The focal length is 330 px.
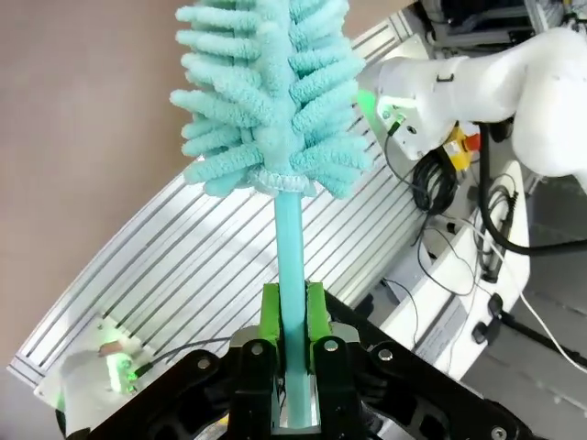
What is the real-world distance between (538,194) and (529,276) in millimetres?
1000

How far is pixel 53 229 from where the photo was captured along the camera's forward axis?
28.8 centimetres

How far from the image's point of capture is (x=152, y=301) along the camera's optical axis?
0.508 meters

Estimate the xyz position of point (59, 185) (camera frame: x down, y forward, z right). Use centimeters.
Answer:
(-4.0, 28.1, -24.2)

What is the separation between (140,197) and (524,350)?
8.400 ft

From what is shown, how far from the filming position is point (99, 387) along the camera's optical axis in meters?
0.406

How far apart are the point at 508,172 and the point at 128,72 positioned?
2.895 ft

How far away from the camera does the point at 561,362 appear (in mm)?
1605

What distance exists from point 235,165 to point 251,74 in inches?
1.17

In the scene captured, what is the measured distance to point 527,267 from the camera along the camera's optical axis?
1.033m

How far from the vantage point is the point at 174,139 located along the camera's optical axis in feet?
1.089

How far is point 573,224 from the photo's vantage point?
2.202 metres

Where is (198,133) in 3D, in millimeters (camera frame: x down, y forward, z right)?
(-32, 110, -34)

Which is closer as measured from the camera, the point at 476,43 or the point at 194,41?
the point at 194,41

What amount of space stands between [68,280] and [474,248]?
83.4 centimetres

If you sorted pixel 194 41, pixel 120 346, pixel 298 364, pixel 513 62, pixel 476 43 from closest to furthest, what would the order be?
pixel 194 41 < pixel 298 364 < pixel 513 62 < pixel 120 346 < pixel 476 43

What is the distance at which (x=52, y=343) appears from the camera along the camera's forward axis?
0.431 meters

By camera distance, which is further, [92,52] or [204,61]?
[92,52]

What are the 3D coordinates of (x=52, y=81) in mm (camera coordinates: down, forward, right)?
(-143, 248, -242)

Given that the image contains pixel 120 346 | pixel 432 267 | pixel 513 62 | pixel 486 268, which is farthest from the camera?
pixel 486 268

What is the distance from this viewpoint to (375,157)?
2.141 feet

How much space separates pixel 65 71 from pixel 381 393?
36.6 cm

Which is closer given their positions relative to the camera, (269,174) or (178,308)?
(269,174)
